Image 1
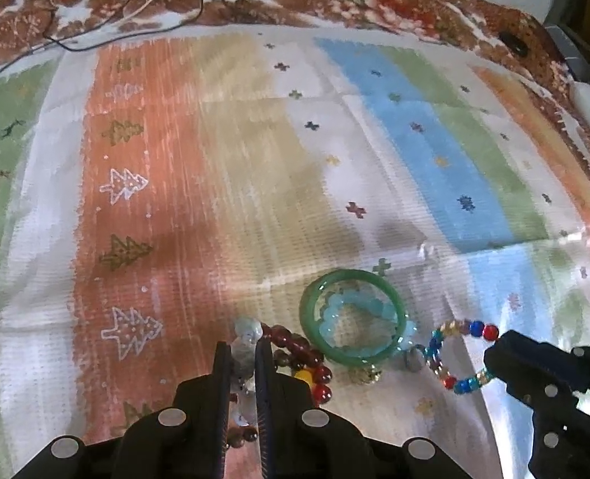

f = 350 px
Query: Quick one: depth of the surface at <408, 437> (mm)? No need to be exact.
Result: 203 millimetres.
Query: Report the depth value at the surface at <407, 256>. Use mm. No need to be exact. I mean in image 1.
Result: 272 millimetres.
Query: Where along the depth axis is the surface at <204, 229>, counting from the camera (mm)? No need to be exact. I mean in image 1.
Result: 256 millimetres.
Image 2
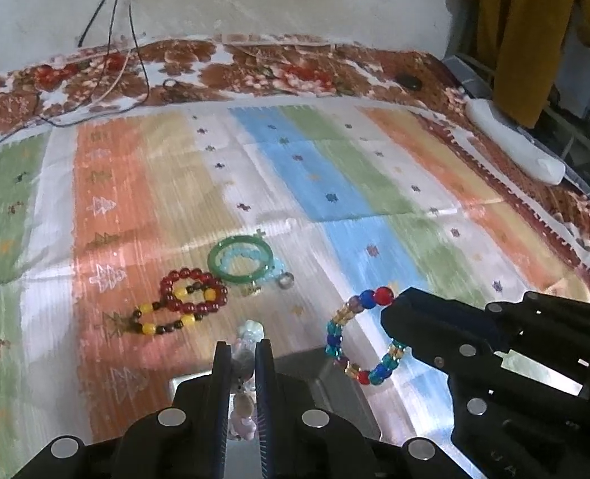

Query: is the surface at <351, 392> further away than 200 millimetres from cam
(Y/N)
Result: Y.
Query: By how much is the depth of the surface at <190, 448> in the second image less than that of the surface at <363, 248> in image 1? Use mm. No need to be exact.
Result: 203 millimetres.
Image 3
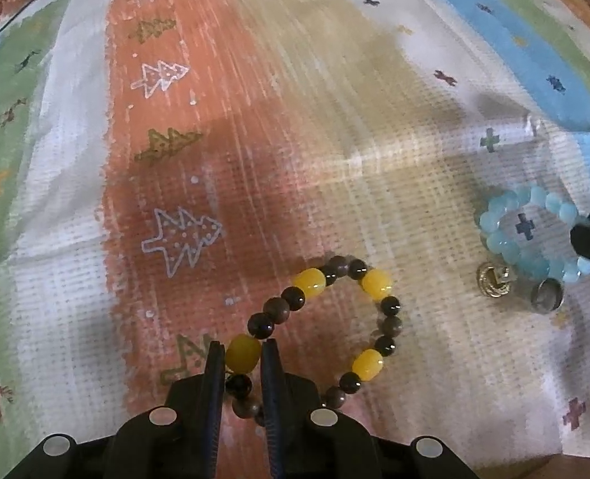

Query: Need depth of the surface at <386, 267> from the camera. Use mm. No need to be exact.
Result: 161 millimetres.
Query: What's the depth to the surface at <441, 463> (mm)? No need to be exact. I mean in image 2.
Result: 59 millimetres.
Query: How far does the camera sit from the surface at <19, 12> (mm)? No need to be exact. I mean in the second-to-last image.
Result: 558 millimetres.
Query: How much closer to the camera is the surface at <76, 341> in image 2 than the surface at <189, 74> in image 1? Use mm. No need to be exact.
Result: 86 millimetres.
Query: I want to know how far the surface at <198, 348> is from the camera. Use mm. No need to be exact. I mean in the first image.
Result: 210 millimetres.
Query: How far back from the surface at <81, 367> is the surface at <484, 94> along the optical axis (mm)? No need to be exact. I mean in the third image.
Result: 67 millimetres.
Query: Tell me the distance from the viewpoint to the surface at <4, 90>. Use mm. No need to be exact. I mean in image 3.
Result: 222 millimetres.
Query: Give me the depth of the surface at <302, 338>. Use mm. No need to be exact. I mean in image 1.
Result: 226 millimetres.
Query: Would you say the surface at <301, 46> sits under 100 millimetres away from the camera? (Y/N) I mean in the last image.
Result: N.
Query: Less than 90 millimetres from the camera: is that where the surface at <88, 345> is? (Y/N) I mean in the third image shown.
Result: N.
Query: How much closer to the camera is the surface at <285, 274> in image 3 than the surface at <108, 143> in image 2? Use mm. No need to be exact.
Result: 360 millimetres.
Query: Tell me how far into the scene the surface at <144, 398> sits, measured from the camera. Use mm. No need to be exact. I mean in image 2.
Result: 254 millimetres.
